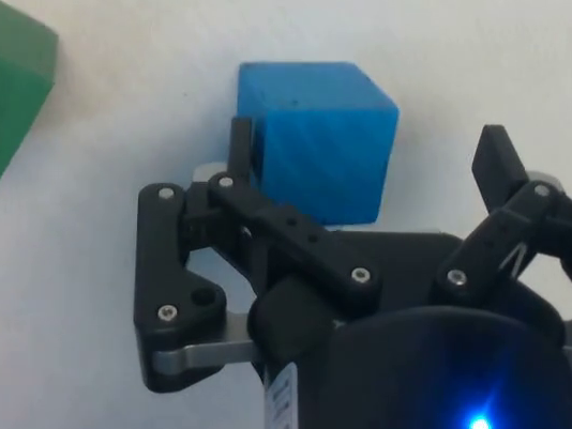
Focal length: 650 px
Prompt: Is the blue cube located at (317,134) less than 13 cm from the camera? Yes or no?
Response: no

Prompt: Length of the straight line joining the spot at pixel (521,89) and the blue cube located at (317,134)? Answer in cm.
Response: 13.4 cm

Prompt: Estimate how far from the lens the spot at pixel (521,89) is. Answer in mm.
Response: 302 mm

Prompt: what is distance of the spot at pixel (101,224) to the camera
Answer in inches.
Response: 11.2 in

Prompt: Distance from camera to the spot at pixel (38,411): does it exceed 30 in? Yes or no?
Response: no

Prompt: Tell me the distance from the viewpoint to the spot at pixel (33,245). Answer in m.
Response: 0.282 m

